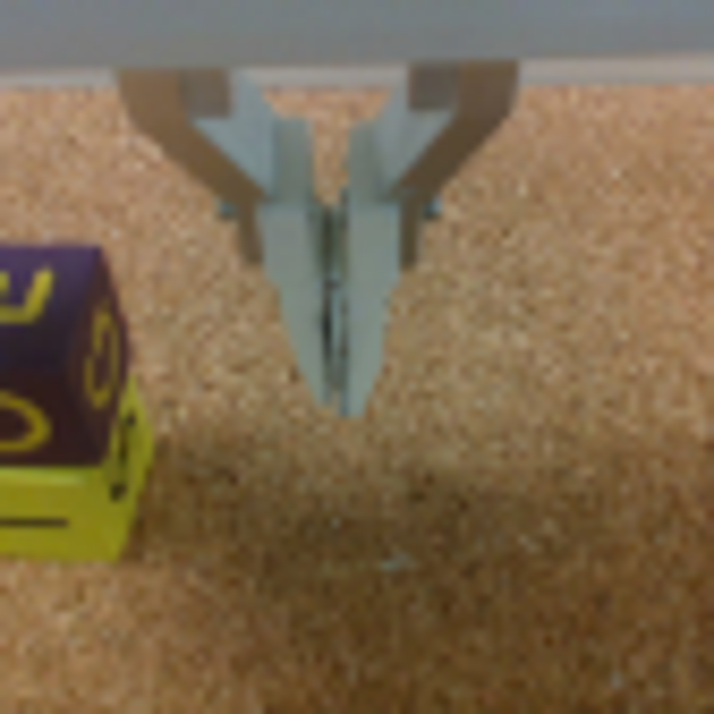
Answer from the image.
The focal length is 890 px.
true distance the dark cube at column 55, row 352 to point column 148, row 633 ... 71 mm
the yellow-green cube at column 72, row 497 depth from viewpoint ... 199 mm
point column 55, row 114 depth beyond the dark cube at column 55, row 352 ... 162 mm
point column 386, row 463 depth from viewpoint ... 235 mm
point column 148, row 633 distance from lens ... 205 mm
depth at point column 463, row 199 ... 308 mm
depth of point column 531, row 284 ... 280 mm
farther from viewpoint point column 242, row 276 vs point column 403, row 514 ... Point column 242, row 276
